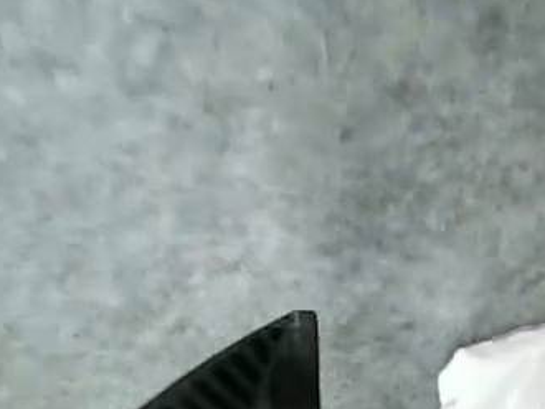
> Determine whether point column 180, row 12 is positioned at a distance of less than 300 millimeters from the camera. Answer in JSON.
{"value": true}
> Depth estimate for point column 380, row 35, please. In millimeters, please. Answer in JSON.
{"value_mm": 119}
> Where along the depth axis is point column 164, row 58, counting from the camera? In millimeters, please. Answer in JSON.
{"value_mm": 125}
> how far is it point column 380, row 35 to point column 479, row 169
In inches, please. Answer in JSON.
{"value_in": 1.1}
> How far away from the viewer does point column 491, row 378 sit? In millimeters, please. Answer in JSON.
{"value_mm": 138}
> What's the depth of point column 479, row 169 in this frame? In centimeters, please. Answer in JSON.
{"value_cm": 12.5}
